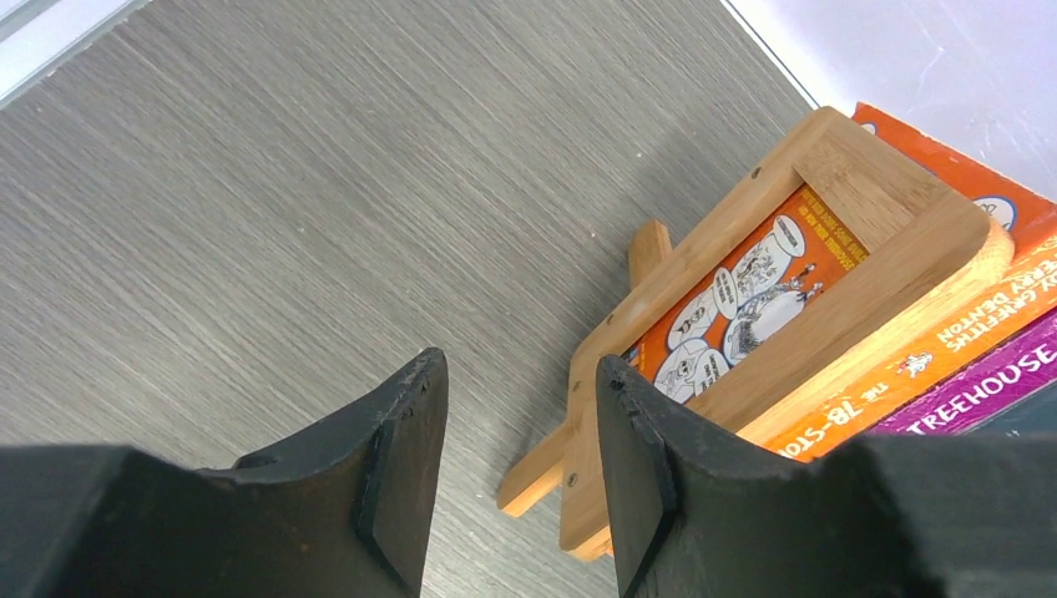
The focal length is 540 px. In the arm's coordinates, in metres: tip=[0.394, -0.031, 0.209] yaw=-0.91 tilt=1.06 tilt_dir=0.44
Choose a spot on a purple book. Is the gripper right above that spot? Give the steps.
Purple book: pixel (1015, 370)
Spot straight below the gripper: (408, 373)
Offset right in the picture ≈ 0.148 m
Offset up in the picture ≈ -0.001 m
Picture right, in the arm's axes = (cos(yaw), sin(yaw)) = (cos(-0.91), sin(-0.91)) = (0.614, -0.790)
Picture up, in the arm's axes = (-sin(yaw), cos(yaw)) = (0.790, 0.614)
Move = offset right · picture right + offset up · picture up = 0.148 · (0.614, -0.790) + (-0.001) · (0.790, 0.614) = (0.090, -0.118) m
Goal = tip + move = (0.394, -0.031) + (0.090, -0.118) = (0.484, -0.149) m
Distance to move = √(0.090² + (-0.118)²) = 0.148 m
Lined up (within 0.02 m)? 0.148 ≥ 0.02, so no
